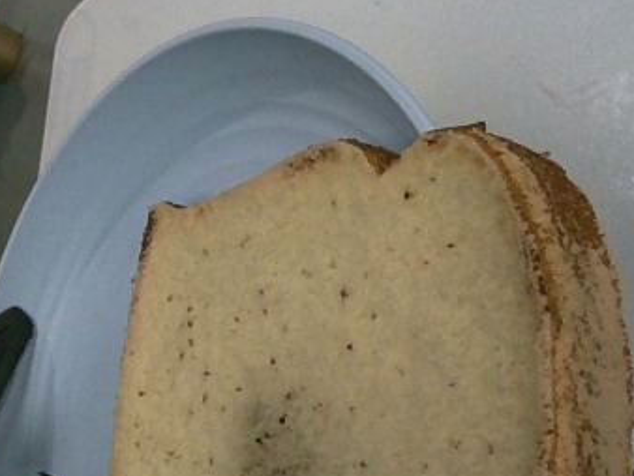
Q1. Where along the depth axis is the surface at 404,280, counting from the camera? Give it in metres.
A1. The surface at 404,280 sits 0.115 metres from the camera.

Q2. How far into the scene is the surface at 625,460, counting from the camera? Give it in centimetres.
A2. The distance between the lens and the surface at 625,460 is 9.0 centimetres.

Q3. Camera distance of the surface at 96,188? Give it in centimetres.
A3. From the viewpoint of this photo, the surface at 96,188 is 24.3 centimetres away.

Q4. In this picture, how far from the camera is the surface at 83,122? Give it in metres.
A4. The surface at 83,122 is at a depth of 0.230 metres.

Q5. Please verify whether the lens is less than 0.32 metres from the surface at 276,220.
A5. yes

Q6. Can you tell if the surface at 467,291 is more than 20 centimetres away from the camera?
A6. no

